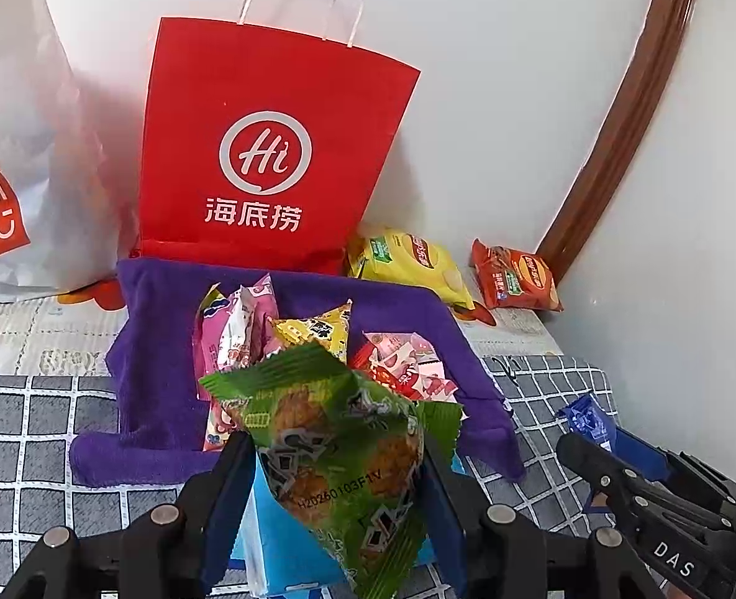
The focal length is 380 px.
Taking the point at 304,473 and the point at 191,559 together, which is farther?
the point at 304,473

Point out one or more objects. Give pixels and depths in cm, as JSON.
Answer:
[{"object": "purple towel", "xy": [152, 348], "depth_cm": 27.0}, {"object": "green snack packet", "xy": [338, 447], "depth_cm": 9.5}, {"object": "red paper bag", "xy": [270, 148], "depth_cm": 32.1}]

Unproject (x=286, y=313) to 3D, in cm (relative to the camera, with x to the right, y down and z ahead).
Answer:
(-8.4, 1.4, 39.0)

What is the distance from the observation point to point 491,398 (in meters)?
0.357

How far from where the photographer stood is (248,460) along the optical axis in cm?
9.8

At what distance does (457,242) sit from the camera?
63.9cm

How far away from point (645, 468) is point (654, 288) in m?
0.496

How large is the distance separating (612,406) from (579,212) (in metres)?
0.358

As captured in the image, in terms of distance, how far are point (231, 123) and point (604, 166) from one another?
63.3cm

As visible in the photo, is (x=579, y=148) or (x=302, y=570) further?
(x=579, y=148)

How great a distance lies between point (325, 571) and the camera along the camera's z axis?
16.7cm

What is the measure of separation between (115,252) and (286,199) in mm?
188

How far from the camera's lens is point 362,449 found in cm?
9.5

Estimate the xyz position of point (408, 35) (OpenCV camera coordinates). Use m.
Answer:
(0.058, -0.330, 0.392)

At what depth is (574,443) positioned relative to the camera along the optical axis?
16.5 cm

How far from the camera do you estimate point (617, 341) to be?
58.3 centimetres

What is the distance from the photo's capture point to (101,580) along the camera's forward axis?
0.161ft

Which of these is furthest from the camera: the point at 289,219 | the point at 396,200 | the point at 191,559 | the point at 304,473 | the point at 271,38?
the point at 396,200
